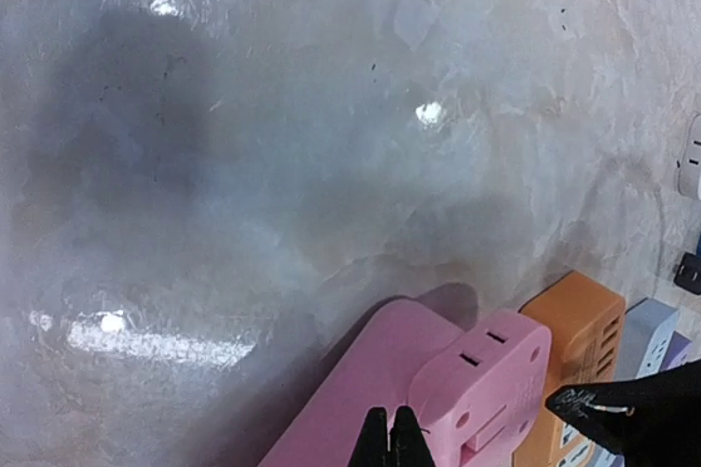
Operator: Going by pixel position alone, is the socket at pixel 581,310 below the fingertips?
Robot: No.
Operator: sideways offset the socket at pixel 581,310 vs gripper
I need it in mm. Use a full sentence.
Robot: Measured sideways from the fingers, the position of the socket at pixel 581,310 is 88 mm right.
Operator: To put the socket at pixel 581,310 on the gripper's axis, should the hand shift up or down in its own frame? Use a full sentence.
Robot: For pointing at the socket at pixel 581,310, the required vertical shift in the gripper's frame is down.
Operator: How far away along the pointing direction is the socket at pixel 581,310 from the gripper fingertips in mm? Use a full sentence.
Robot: In the pointing direction, the distance still to close between the jaws and the socket at pixel 581,310 is 80 mm.
